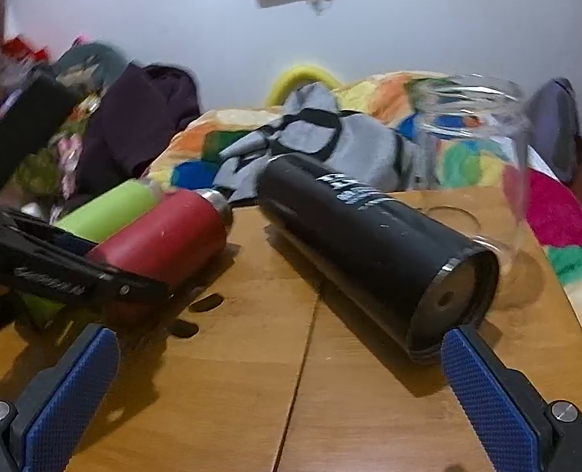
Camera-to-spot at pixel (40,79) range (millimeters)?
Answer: 143 millimeters
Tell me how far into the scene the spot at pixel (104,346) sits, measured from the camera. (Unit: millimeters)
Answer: 97 millimeters
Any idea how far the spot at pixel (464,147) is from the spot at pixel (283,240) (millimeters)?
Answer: 175 millimeters
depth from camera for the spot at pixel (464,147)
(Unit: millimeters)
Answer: 183 millimeters
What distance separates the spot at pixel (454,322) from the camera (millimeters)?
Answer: 173 millimeters
